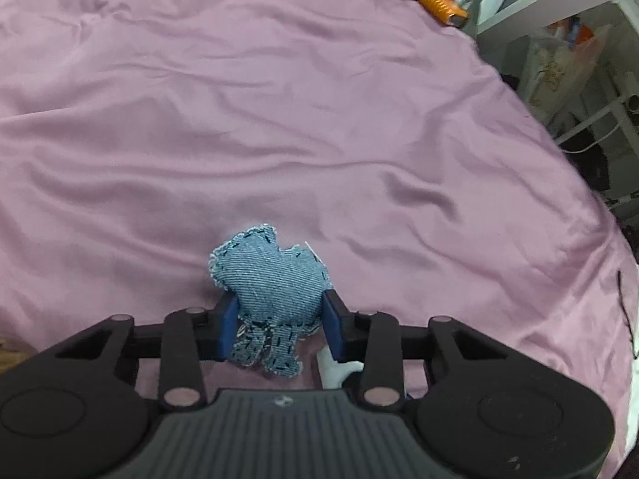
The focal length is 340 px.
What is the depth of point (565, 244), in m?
0.252
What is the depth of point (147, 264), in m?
0.166
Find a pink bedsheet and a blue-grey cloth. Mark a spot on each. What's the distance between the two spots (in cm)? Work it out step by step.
Pink bedsheet: pixel (162, 84), depth ≈ 19.7 cm
Blue-grey cloth: pixel (279, 285), depth ≈ 13.4 cm
Gap across the image ≈ 13.4 cm
Depth gap = 19.7 − 13.4 = 6.3 cm
Total distance = √(gap across the image² + depth gap²) = √(13.4² + 6.3²) = 14.8 cm
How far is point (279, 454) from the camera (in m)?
0.045
